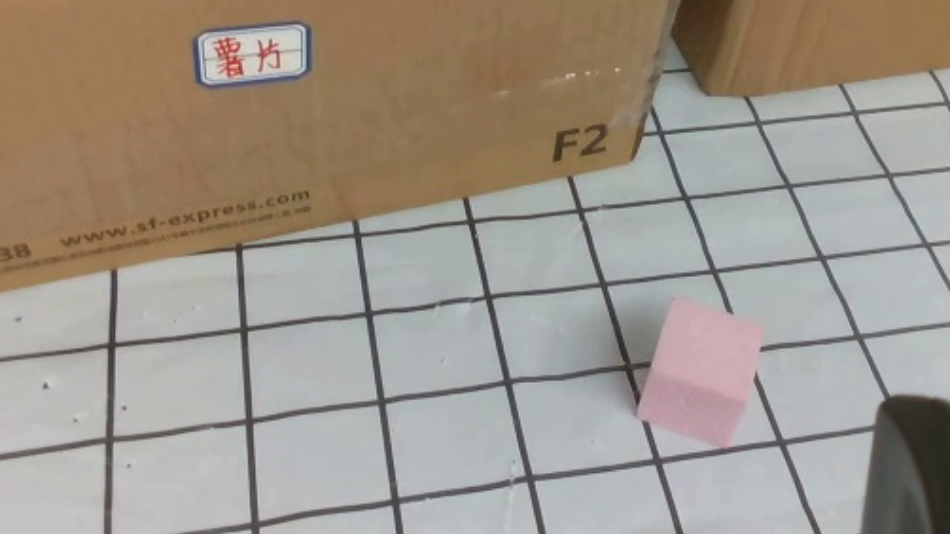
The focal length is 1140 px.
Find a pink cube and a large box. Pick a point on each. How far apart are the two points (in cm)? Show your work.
Pink cube: pixel (706, 355), depth ~ 40.2 cm
Large box: pixel (441, 61), depth ~ 41.4 cm
Difference across the image ~ 14.1 cm
Depth difference = 41.4 - 40.2 = 1.2 cm
Distance = sqrt(difference across the image**2 + depth difference**2) = sqrt(14.1**2 + 1.2**2) = 14.2 cm
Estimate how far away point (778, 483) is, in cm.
40.9
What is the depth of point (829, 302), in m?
0.464
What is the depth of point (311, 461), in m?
0.401
